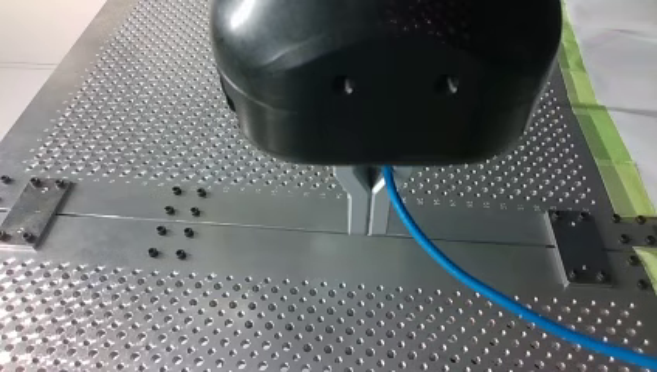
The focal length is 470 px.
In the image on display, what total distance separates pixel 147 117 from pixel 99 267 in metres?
0.247

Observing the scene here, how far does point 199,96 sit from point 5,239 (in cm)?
31.0

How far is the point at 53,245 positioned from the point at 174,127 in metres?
0.217

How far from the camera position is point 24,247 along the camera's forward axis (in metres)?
0.516

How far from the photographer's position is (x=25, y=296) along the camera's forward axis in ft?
1.577

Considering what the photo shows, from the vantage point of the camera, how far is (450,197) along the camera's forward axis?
0.579 metres

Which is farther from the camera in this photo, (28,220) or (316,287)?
(28,220)

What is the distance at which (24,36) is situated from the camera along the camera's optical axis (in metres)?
1.719

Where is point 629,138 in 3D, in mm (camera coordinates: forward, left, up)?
(656, -411, 86)

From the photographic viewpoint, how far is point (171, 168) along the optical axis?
1.971 feet

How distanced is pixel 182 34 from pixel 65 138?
279 millimetres

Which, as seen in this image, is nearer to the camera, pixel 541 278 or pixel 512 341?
pixel 512 341

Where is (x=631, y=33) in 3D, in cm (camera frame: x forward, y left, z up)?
(85.1, -53.8, 30.2)

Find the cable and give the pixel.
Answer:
(465, 282)

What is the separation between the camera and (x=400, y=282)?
0.500m

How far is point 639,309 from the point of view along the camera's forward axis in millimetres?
487

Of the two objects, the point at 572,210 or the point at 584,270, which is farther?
the point at 572,210

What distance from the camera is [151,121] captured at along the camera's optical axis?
2.157 feet
